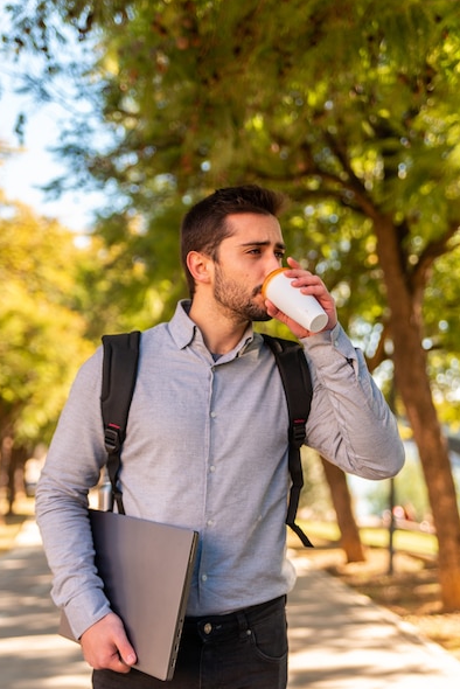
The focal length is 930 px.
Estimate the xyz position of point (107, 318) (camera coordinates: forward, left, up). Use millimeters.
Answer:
(24610, 3248, 699)

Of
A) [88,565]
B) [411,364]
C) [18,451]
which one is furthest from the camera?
[18,451]

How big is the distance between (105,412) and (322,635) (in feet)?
22.7

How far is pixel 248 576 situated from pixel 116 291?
1116 cm

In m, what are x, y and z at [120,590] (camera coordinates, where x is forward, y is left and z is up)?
(2.41, 0.28, -0.64)

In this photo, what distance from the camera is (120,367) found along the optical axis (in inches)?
98.9

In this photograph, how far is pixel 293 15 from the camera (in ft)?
15.2

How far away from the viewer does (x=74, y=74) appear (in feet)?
21.1

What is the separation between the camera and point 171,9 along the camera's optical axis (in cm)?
481

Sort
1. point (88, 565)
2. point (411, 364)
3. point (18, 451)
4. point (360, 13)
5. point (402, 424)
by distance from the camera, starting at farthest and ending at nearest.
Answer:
point (18, 451) → point (402, 424) → point (411, 364) → point (360, 13) → point (88, 565)

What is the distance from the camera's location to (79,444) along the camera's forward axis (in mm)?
2490

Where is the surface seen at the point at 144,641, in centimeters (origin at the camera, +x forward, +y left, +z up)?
(228, 21, -73)

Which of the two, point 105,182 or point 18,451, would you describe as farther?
point 18,451

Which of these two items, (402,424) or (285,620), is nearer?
(285,620)

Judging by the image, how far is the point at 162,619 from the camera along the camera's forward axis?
2241mm

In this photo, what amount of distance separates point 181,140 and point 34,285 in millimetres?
10384

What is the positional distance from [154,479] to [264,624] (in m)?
0.49

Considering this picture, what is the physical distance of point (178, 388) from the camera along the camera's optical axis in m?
2.56

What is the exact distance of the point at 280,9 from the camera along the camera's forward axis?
4.68 metres

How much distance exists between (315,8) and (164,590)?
3.37 m

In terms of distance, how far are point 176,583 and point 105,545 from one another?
320mm

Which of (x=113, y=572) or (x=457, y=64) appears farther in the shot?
(x=457, y=64)

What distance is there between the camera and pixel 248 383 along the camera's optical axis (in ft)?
8.62
